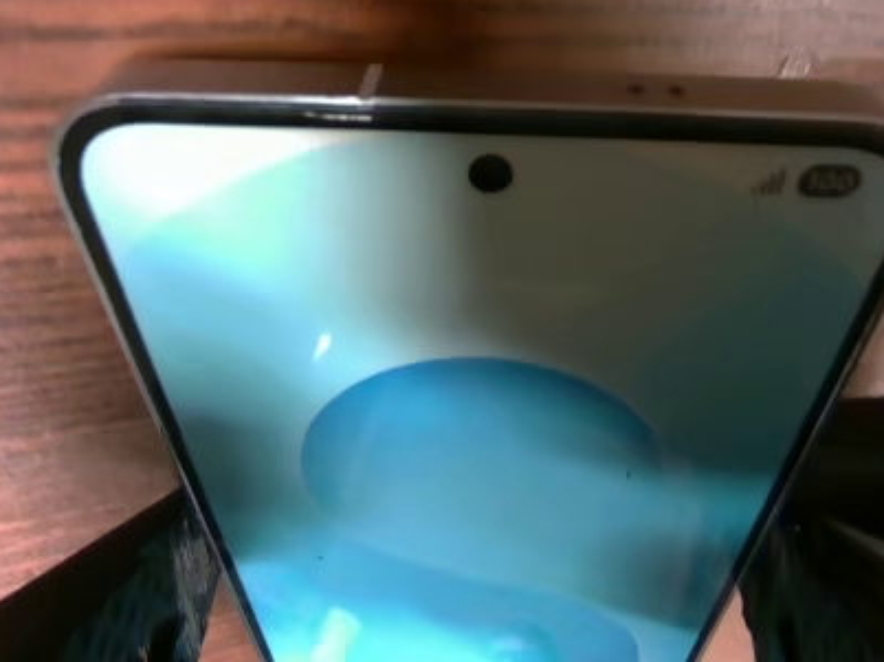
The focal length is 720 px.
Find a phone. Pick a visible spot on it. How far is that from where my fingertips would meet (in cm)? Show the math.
Where the fingertips would meet: pixel (480, 520), depth ≈ 9.5 cm
Phone: pixel (498, 291), depth ≈ 6.3 cm
Ahead = object depth - fingertip depth = 6.3 - 9.5 = -3.2 cm
Right of the fingertips ≈ 0.2 cm
Down from the fingertips ≈ -3.2 cm
Distance = √(ahead² + right² + down²) = √((-3.2)² + 0.2² + (-3.2)²) = 4.5 cm
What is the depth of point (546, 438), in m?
0.076
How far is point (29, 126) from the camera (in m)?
0.061
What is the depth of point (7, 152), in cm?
6.1
